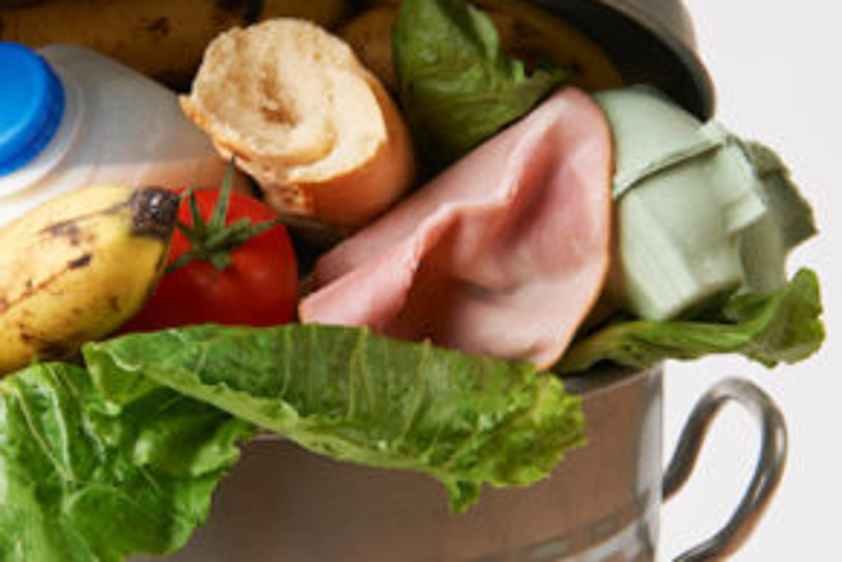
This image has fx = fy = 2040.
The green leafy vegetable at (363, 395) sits 48.5 centimetres from the camera.
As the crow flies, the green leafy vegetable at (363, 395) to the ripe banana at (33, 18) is 19.2 centimetres.
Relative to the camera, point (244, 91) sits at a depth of 55.3 centimetres.
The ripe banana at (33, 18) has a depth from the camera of 61.9 centimetres.
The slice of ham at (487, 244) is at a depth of 54.1 centimetres.
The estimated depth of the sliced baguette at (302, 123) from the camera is 55.1 centimetres.
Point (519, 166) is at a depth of 54.0 centimetres.
